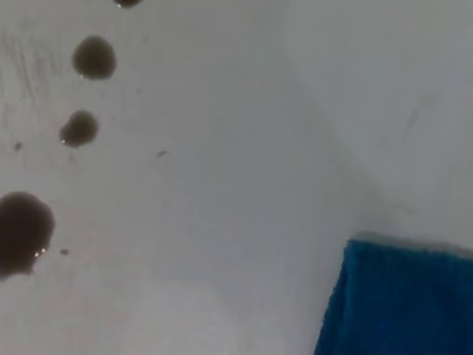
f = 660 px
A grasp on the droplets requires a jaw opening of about 0.015 m.
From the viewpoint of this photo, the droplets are 0.218 m away.
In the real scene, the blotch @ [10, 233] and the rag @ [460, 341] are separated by 0.144 m, point to point.
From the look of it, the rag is 0.198 m from the camera.
